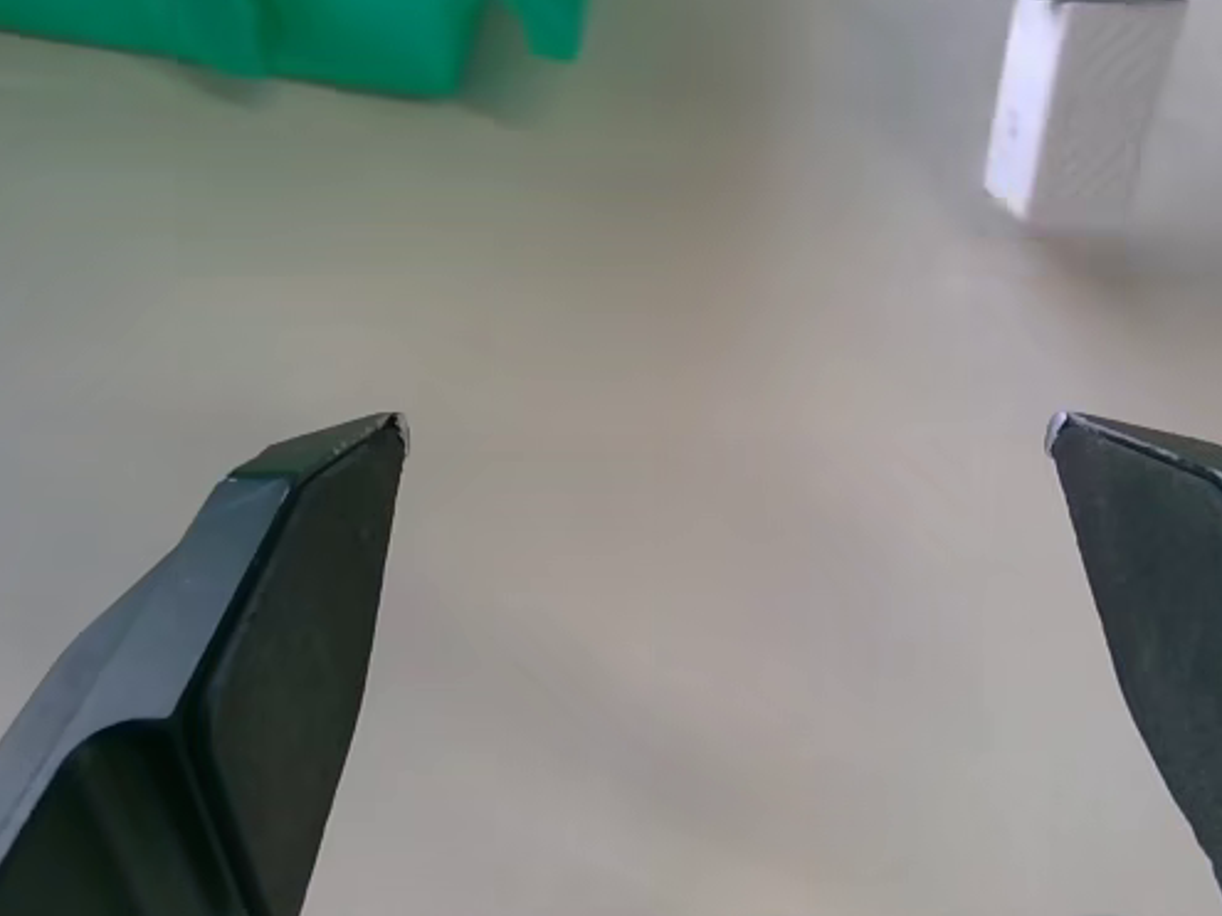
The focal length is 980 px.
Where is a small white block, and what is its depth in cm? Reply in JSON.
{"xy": [1082, 85], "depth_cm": 16.2}
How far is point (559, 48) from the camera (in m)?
0.181
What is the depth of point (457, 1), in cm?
17.5
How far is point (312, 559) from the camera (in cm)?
7.5
